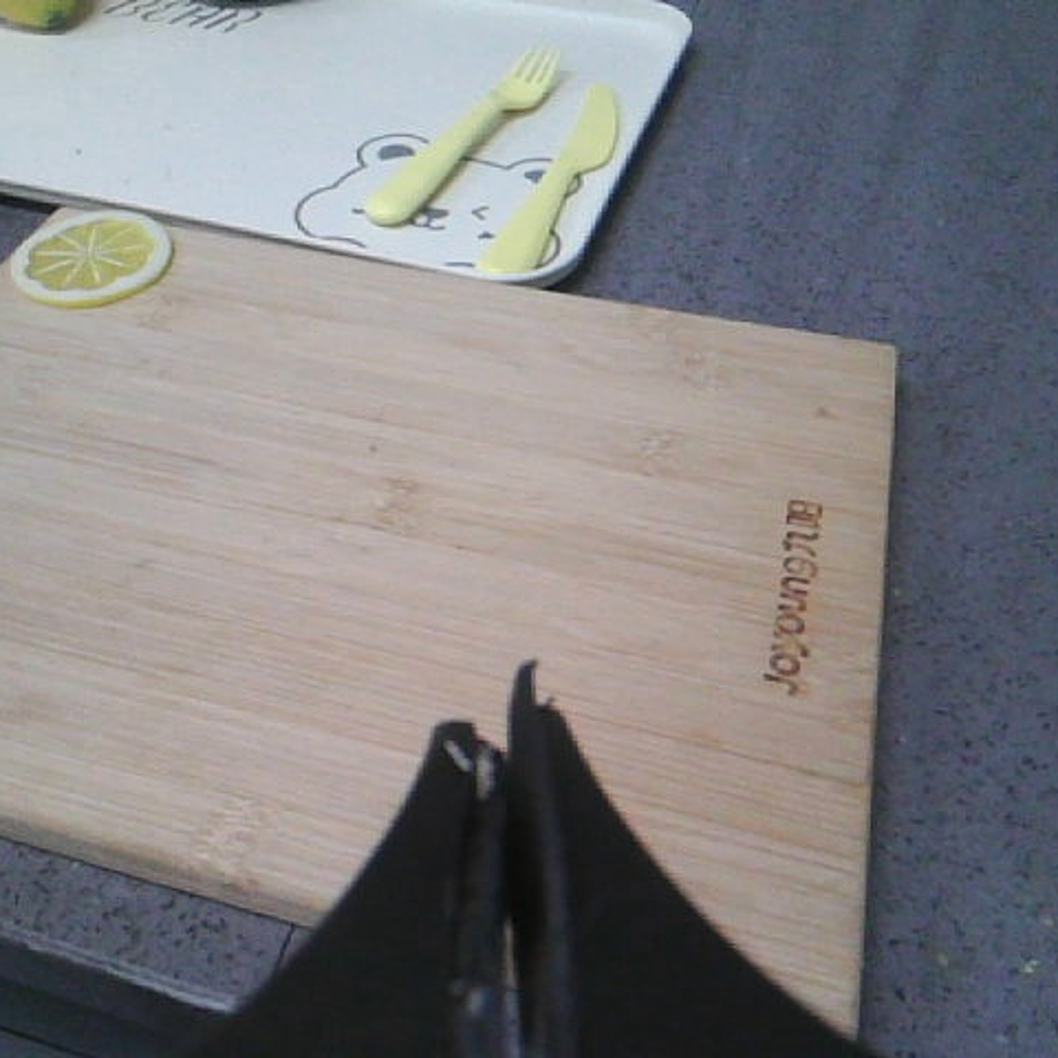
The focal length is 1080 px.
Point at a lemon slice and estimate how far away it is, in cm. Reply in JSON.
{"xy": [104, 254], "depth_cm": 41.4}
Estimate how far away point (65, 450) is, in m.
0.35
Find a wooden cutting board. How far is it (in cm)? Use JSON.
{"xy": [153, 574], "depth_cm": 31.2}
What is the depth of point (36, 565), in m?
0.32
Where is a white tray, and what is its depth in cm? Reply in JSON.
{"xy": [256, 120], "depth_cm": 51.9}
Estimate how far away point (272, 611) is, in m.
0.30
